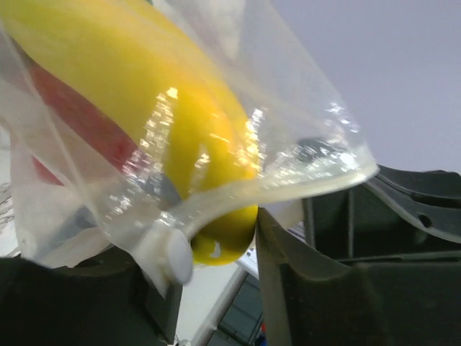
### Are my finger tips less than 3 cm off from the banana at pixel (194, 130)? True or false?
false

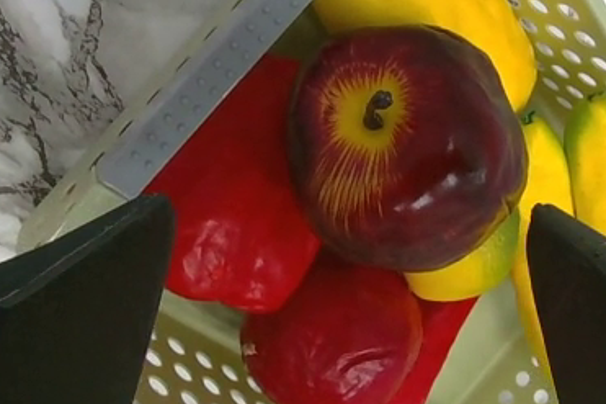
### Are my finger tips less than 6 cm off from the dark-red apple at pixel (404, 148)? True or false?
true

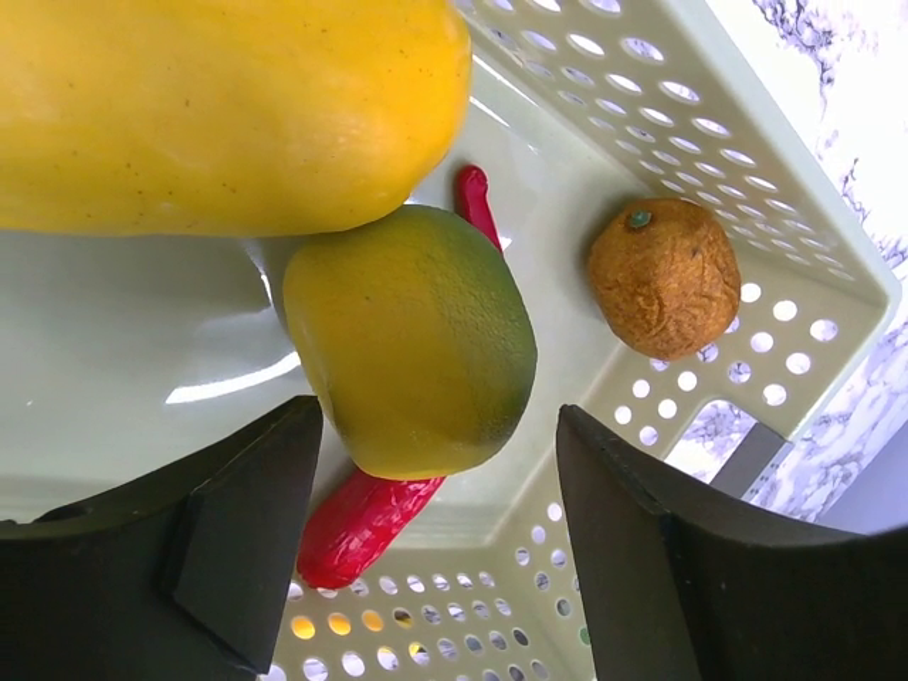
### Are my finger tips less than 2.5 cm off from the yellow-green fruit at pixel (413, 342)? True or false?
false

